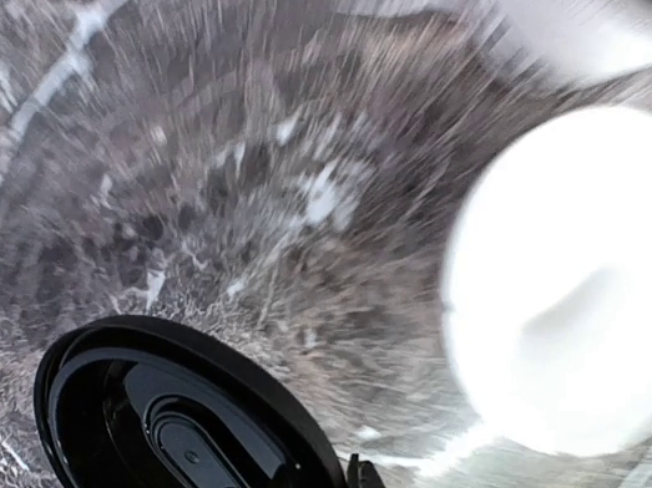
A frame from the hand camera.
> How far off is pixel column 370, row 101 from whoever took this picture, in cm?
18.0cm.
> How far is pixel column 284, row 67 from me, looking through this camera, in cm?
18.1cm.
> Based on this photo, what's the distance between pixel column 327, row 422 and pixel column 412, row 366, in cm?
4.9cm.
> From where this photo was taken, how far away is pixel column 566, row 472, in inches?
7.3in.
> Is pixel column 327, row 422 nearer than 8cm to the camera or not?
No.
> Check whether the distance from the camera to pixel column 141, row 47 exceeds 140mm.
Yes.
